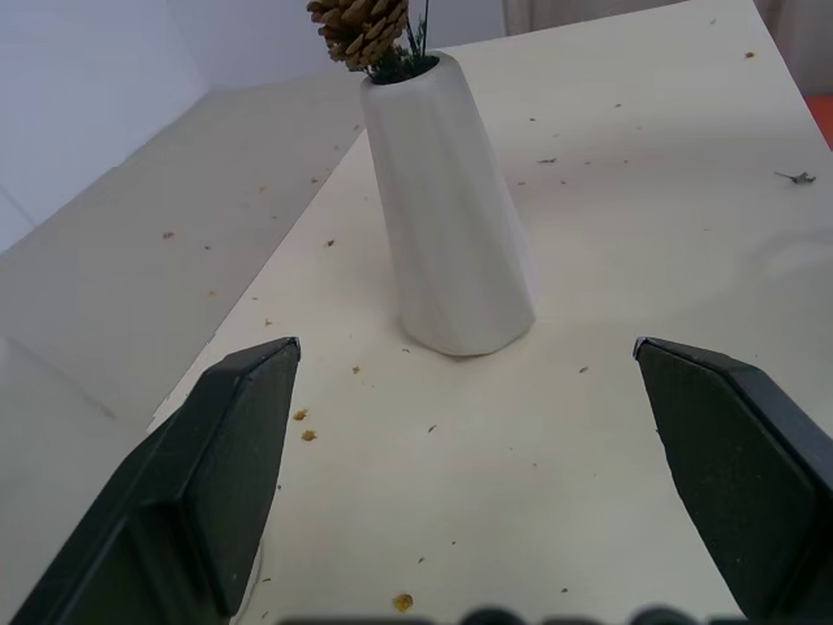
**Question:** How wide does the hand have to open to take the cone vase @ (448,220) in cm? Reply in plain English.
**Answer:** Looks like 5.8 centimetres.

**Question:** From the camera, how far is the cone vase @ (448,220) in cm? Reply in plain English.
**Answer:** It's about 22.4 centimetres away.

